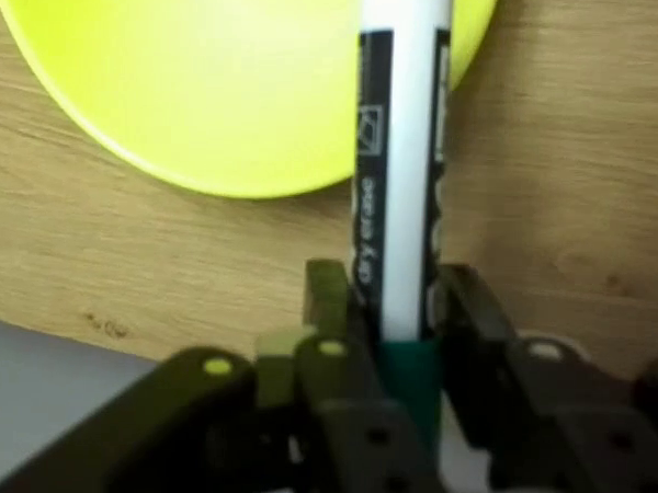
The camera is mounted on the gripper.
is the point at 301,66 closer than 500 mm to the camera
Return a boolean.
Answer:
True
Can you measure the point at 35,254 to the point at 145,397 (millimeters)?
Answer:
334 mm
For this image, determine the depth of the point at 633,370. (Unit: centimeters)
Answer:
35.3 cm
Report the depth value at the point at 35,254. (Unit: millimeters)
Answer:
417 mm
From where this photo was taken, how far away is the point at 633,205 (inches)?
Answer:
12.7 in
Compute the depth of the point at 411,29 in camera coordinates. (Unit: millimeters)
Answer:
147 mm
